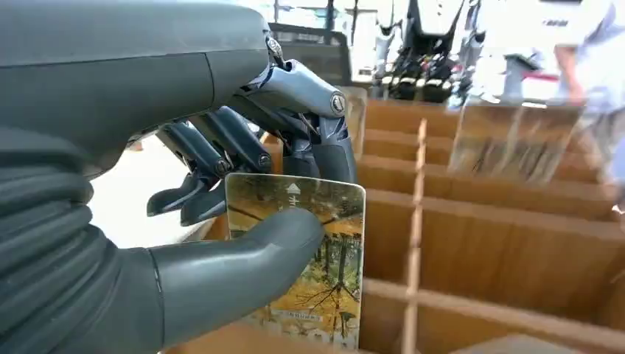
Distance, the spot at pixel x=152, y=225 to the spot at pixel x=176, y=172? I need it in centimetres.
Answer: Around 16.8 centimetres.
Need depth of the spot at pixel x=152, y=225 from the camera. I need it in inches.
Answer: It's 10.4 inches away.
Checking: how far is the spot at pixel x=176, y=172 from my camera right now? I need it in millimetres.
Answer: Its depth is about 417 millimetres.
